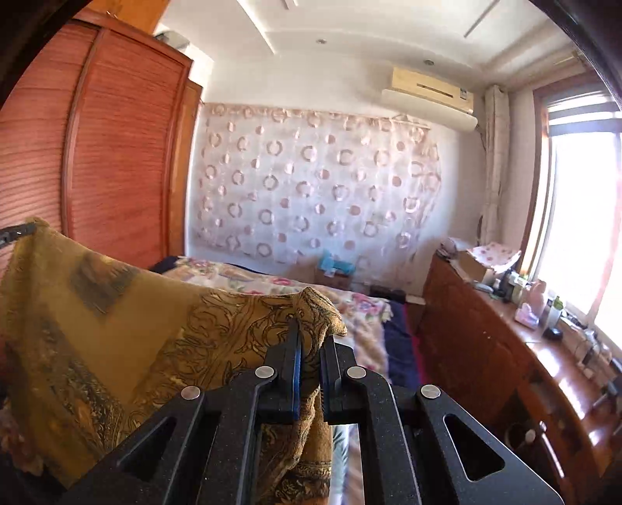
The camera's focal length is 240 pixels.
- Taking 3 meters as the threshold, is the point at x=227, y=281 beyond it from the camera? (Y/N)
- N
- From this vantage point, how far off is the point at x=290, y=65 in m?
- approx. 1.61 meters
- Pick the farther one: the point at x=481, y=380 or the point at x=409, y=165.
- the point at x=409, y=165
